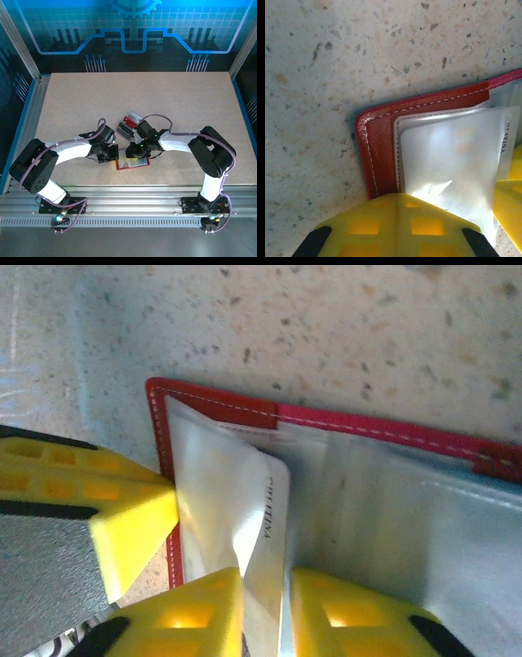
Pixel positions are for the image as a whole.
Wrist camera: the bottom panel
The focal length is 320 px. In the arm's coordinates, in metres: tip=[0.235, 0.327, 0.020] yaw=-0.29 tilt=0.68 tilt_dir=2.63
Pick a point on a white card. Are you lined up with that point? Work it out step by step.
White card: at (261, 542)
Where the gripper would land if lowered straight down: (266, 582)
Error right in the picture ≈ -0.001 m
Error up in the picture ≈ 0.014 m
Picture right, in the arm's axes = (cos(yaw), sin(yaw)) = (cos(-0.29), sin(-0.29)) = (0.958, -0.286)
Picture up, in the arm's axes = (-sin(yaw), cos(yaw)) = (0.286, 0.958)
Move = error right × picture right + error up × picture up = -0.001 × (0.958, -0.286) + 0.014 × (0.286, 0.958) = (0.003, 0.014) m
Target = tip + move = (0.235, 0.327) + (0.003, 0.014) = (0.238, 0.341) m
Distance to move = √(0.003² + 0.014²) = 0.014 m
Lined up (within 0.02 m)? 0.014 < 0.02, so yes
